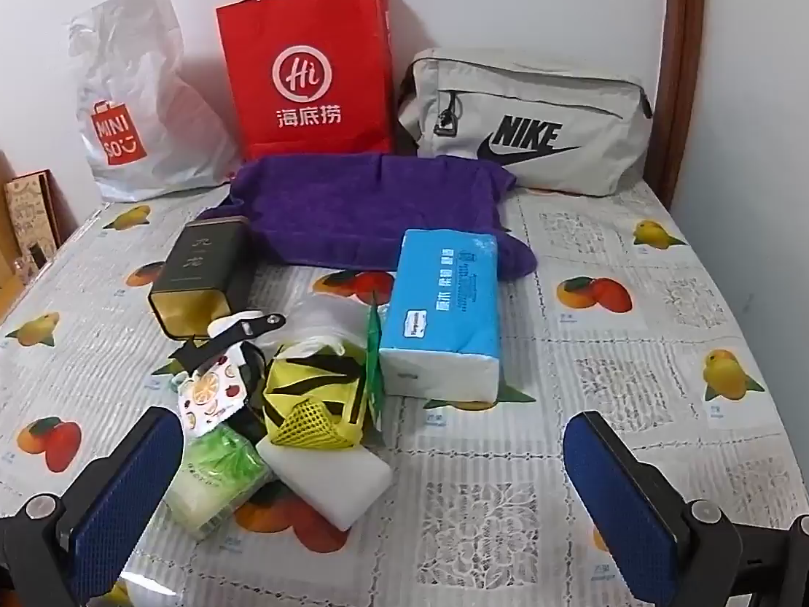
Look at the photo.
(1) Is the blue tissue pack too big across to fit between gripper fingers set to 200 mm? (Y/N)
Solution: N.
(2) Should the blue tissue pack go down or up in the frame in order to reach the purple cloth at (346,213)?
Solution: Up.
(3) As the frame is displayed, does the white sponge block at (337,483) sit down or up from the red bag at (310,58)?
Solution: Down.
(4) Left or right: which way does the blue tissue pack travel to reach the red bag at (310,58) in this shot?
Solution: Left.
